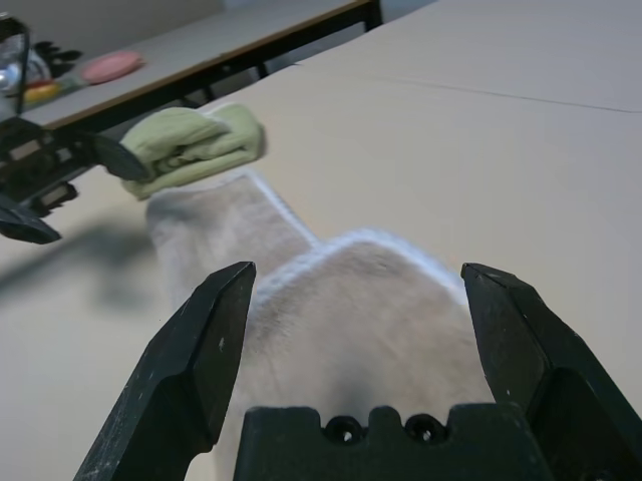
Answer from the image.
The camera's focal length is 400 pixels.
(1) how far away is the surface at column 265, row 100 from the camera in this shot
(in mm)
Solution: 651mm or so.
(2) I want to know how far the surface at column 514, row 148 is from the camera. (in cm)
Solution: It's 35.1cm away.
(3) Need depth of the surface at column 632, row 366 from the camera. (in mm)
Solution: Estimated at 181mm.
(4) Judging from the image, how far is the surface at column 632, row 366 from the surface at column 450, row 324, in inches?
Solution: Roughly 3.8in in a straight line.
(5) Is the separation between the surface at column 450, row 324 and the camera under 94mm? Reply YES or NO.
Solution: NO
